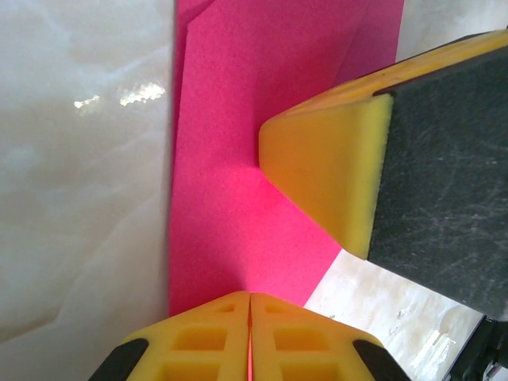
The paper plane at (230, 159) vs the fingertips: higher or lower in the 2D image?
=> higher
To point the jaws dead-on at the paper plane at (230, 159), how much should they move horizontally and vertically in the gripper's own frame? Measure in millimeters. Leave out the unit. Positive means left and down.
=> 6, -43
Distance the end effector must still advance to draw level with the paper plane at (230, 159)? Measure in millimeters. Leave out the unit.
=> 11
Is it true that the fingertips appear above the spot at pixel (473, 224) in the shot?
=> no
